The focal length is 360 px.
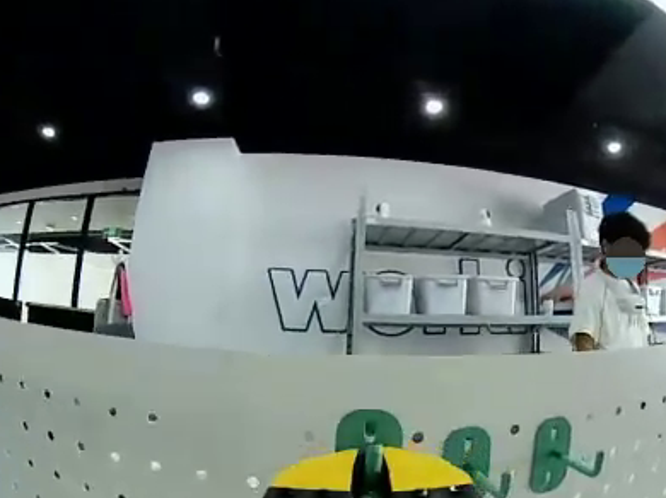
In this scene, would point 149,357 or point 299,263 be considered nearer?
point 149,357

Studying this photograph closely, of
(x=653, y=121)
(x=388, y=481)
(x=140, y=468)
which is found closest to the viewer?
(x=388, y=481)

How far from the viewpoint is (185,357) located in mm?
154

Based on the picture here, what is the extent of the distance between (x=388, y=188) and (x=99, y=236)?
2.87 m

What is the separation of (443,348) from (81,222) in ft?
12.29

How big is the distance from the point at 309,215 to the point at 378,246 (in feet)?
1.85

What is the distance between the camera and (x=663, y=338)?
2178mm

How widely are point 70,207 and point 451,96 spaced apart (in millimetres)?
3910

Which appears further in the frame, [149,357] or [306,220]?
[306,220]

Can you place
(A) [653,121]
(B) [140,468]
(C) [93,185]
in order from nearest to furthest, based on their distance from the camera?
(B) [140,468], (A) [653,121], (C) [93,185]

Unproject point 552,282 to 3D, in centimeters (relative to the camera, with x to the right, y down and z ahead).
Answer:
(181.1, 24.6, 258.9)

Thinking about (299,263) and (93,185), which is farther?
(93,185)

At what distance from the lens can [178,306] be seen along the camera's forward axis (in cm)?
240.3

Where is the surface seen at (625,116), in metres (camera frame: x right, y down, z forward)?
(2.394, -1.194, 2.131)

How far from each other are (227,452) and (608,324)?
152.1cm

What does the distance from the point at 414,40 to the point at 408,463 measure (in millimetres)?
2477

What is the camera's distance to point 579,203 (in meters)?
2.23

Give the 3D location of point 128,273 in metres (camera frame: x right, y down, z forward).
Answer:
(-1.534, 0.152, 2.396)

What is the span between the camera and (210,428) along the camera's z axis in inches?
5.76

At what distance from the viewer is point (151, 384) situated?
15.1 centimetres

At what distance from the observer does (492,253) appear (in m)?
2.66

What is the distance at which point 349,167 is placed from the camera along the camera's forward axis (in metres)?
2.83

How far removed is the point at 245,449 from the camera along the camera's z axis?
144mm
